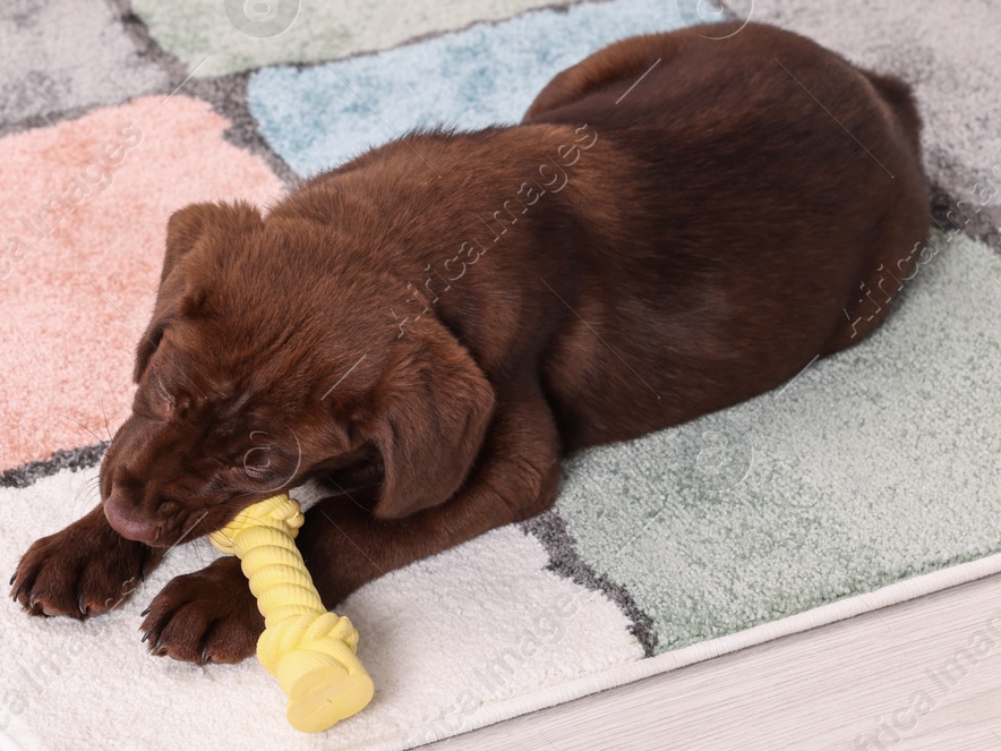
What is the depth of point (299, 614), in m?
2.132
